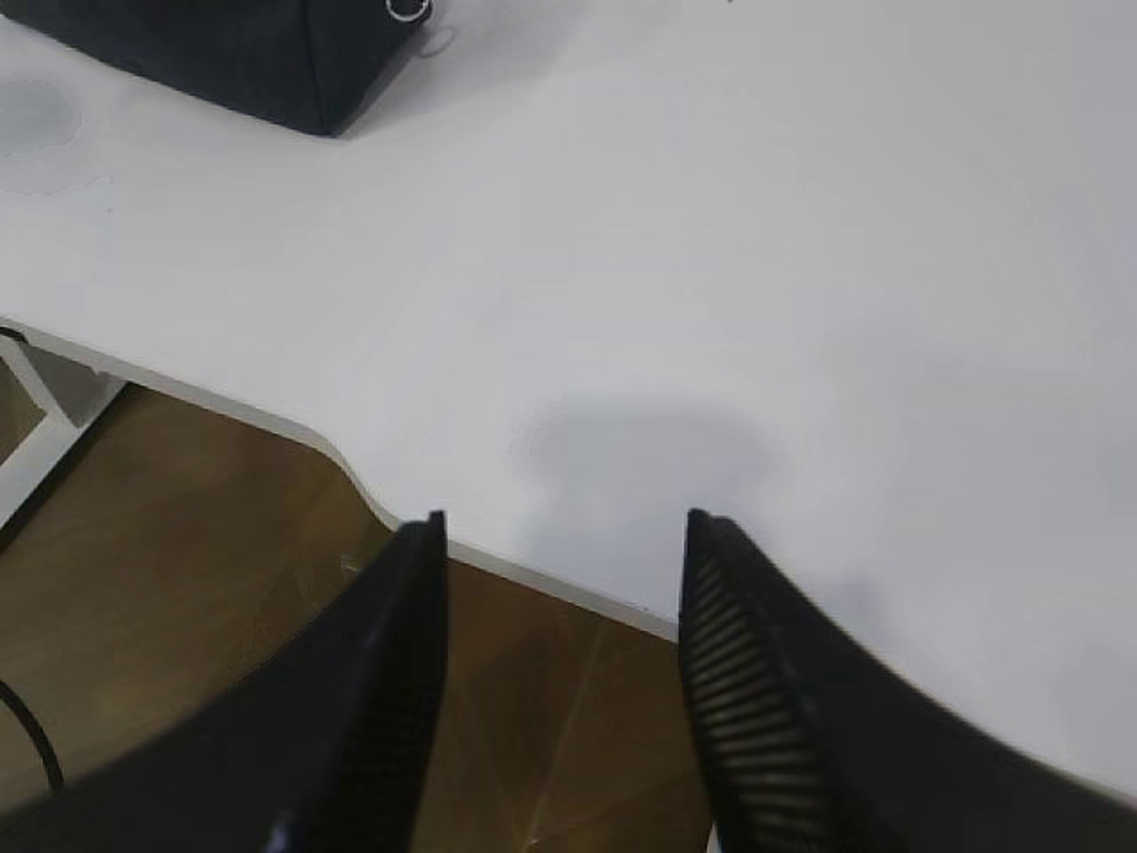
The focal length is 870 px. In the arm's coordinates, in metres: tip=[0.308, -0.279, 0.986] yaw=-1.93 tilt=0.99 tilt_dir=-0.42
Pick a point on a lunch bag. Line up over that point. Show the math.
Lunch bag: at (215, 54)
Where the gripper would land: (496, 794)
Offset right in the image ≈ -0.149 m
Offset up in the image ≈ 0.336 m
Image right, in the arm's axes = (cos(yaw), sin(yaw)) = (cos(-1.93), sin(-1.93)) = (-0.352, -0.936)
Image up, in the arm's axes = (-sin(yaw), cos(yaw)) = (0.936, -0.352)
Move = offset right * image right + offset up * image up = -0.149 * (-0.352, -0.936) + 0.336 * (0.936, -0.352) = (0.367, 0.021) m
Target = tip + move = (0.308, -0.279) + (0.367, 0.021) = (0.675, -0.258) m
Length of the move = sqrt(0.367^2 + 0.021^2) = 0.368 m
Lined up before the move (within 0.02 m)? 0.368 >= 0.02, so no
